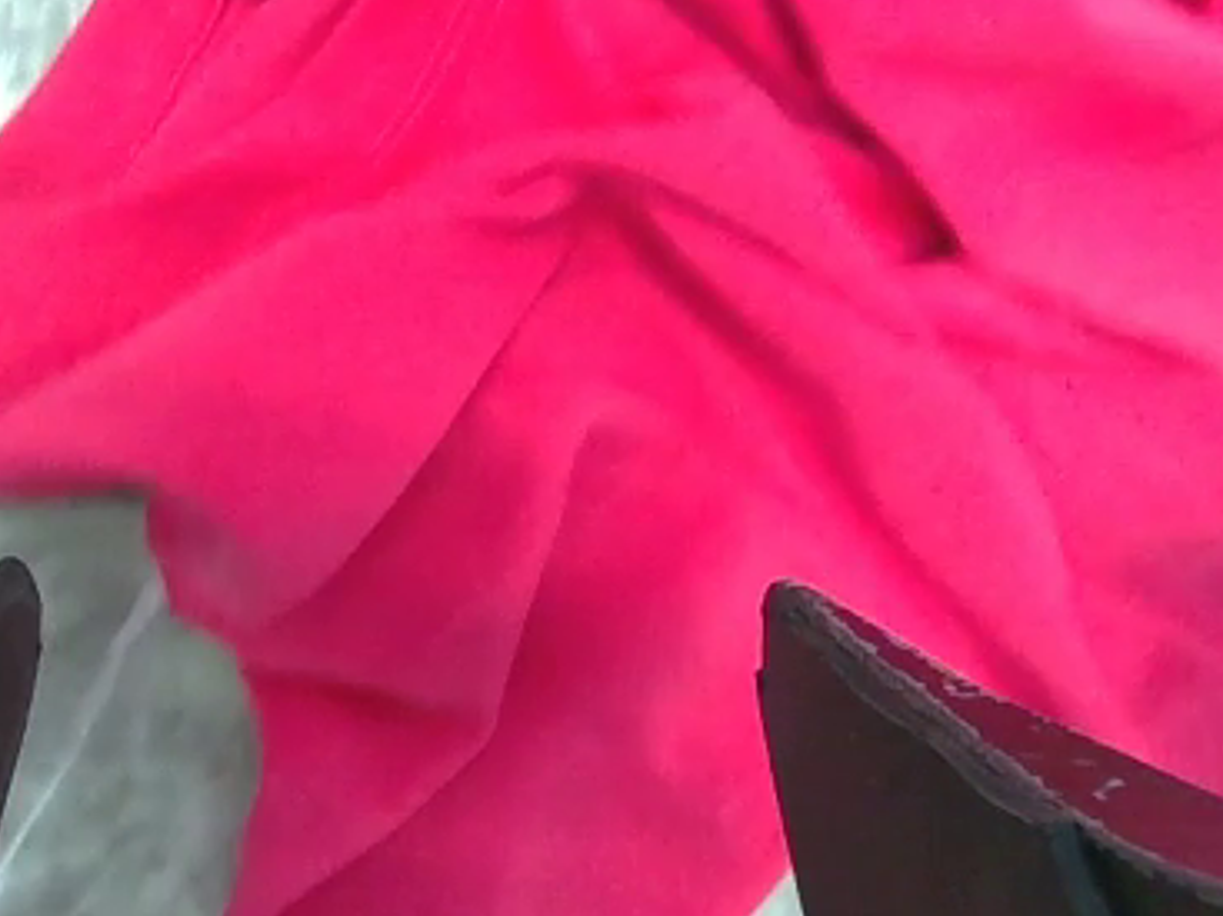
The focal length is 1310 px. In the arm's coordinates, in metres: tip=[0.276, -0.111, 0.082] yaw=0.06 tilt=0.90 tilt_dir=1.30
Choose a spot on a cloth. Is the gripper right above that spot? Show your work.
Cloth: pixel (884, 128)
Spot straight below the gripper: (291, 559)
Gap right in the image ≈ 0.098 m
Gap up in the image ≈ 0.069 m
Image right, in the arm's axes = (cos(yaw), sin(yaw)) = (cos(0.06), sin(0.06)) = (0.998, 0.060)
Image up, in the arm's axes = (-sin(yaw), cos(yaw)) = (-0.060, 0.998)
Move = gap right × image right + gap up × image up = 0.098 × (0.998, 0.060) + 0.069 × (-0.060, 0.998) = (0.094, 0.075) m
Target = tip + move = (0.276, -0.111) + (0.094, 0.075) = (0.370, -0.036) m
Length of the move = √(0.094² + 0.075²) = 0.120 m
Lined up (within 0.02 m)? 0.120 ≥ 0.02, so no
